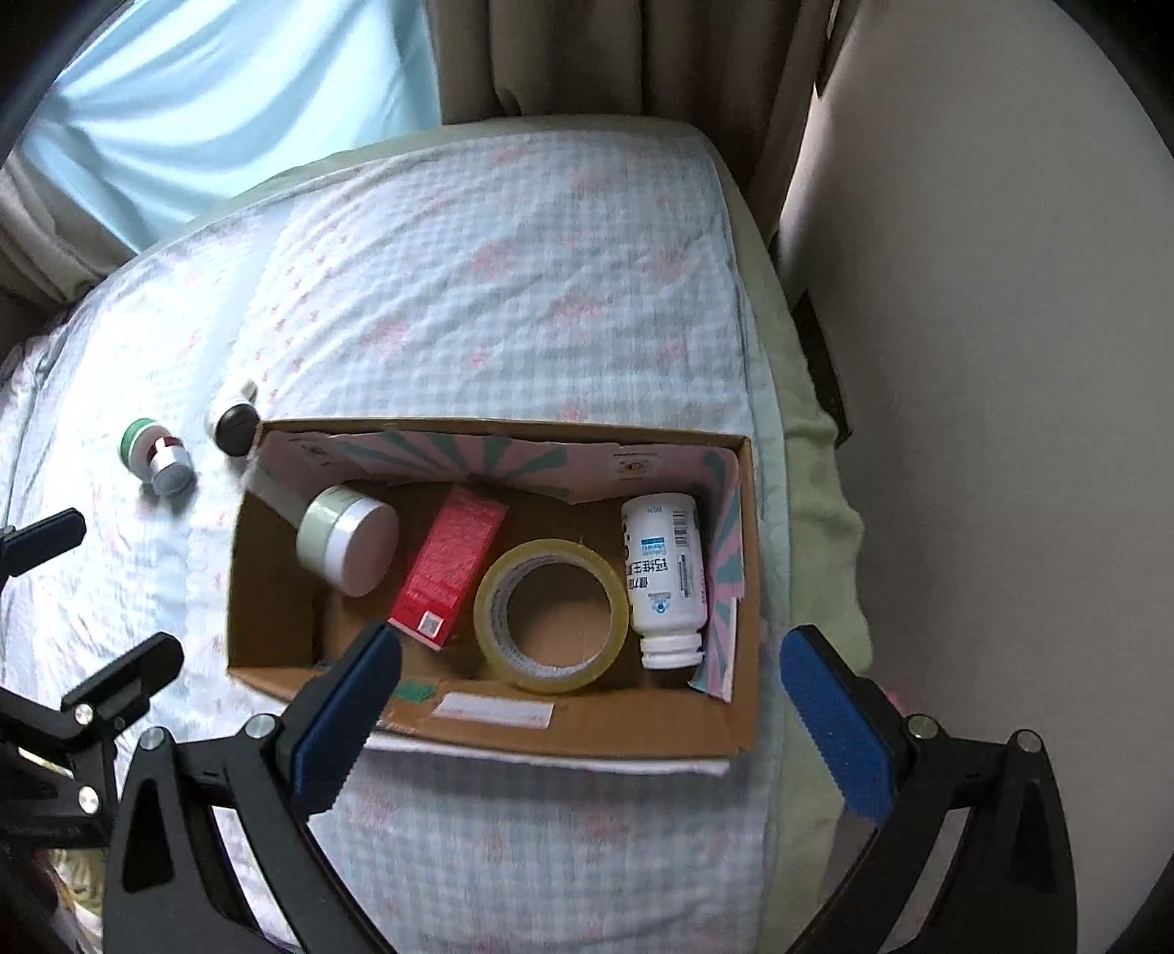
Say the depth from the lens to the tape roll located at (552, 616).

30.0 cm

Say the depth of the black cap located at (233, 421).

31.4 cm

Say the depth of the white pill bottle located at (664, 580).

25.6 cm

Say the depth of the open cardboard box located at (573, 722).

22.1 cm

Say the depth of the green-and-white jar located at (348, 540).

25.1 cm

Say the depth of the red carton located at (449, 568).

27.2 cm

